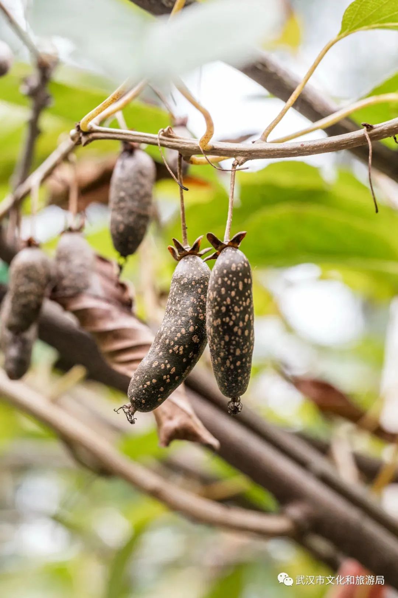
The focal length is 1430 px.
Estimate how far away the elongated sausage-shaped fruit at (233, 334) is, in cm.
31.1
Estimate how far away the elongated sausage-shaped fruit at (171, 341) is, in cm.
31.8
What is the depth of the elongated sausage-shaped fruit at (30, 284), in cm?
38.1
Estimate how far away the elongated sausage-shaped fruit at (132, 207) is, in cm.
37.4
